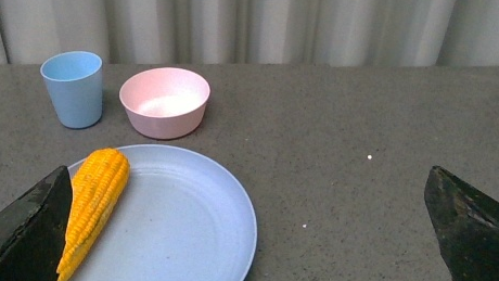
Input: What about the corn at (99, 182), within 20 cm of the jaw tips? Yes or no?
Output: No
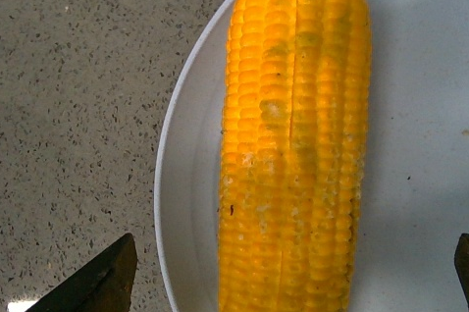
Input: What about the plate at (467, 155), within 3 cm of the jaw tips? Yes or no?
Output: No
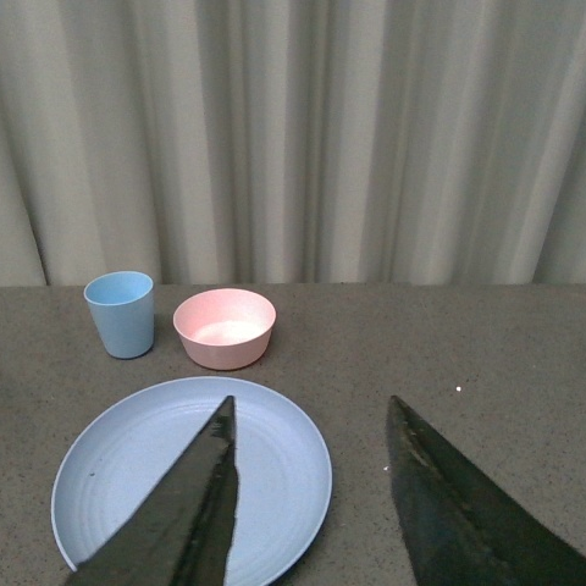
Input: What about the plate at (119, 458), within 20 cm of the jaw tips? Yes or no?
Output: No
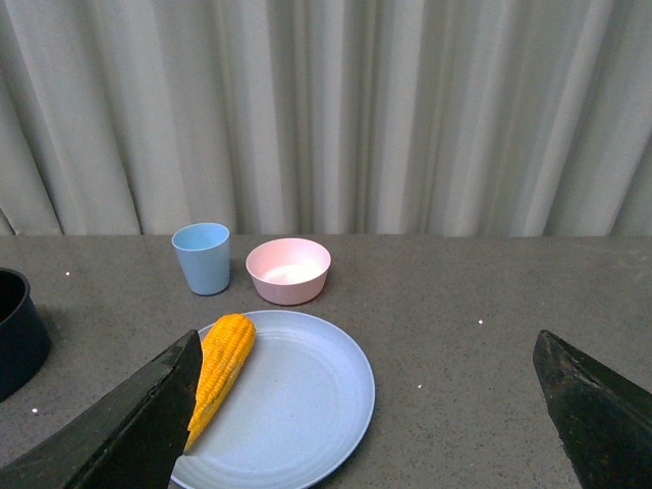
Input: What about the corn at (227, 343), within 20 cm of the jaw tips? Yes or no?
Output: No
